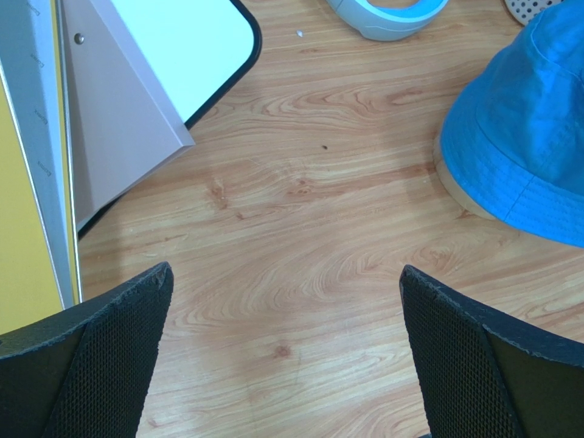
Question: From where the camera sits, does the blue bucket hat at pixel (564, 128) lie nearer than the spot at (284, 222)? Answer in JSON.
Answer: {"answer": true}

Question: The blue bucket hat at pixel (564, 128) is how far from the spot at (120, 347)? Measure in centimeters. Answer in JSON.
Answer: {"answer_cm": 34.6}

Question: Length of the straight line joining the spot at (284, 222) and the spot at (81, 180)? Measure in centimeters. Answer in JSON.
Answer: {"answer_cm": 19.6}

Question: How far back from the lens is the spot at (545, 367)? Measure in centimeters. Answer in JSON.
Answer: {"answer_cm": 6.6}

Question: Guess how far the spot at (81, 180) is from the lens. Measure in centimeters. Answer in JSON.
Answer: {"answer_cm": 31.4}

